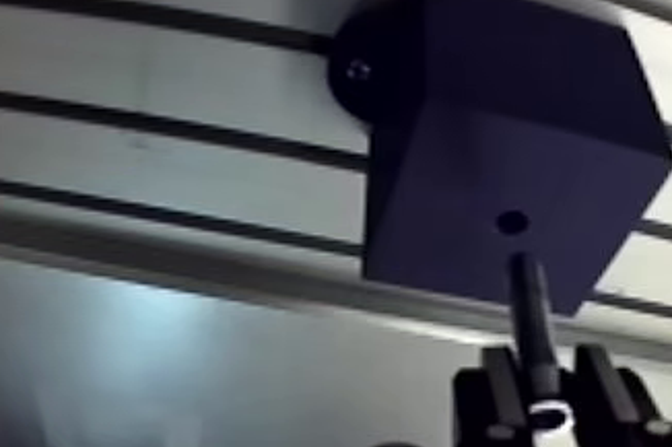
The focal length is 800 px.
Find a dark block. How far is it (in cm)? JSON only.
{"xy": [493, 85], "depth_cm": 21.0}
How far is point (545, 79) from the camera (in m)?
0.218
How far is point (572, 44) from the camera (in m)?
0.235
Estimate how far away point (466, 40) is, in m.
0.220
